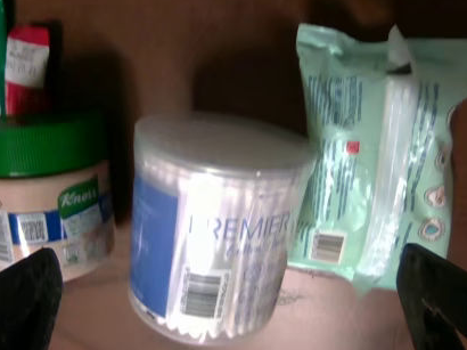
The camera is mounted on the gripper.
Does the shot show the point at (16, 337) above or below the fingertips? below
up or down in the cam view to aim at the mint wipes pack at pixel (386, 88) up
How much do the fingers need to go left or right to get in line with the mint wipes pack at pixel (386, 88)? right by 66 millimeters
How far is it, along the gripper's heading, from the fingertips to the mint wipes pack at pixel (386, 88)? about 73 millimeters
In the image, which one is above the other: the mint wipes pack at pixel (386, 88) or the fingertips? the mint wipes pack at pixel (386, 88)
